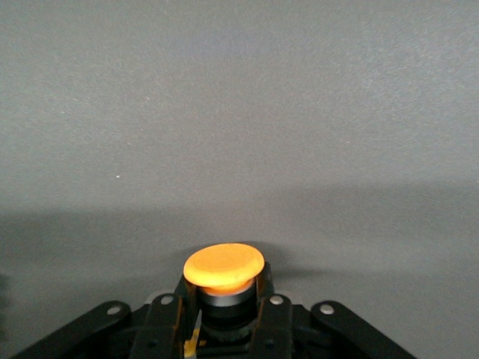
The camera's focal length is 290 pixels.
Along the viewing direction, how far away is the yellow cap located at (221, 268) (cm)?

It's 14.1 centimetres away.

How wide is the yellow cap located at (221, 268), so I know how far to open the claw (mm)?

It's about 39 millimetres across.

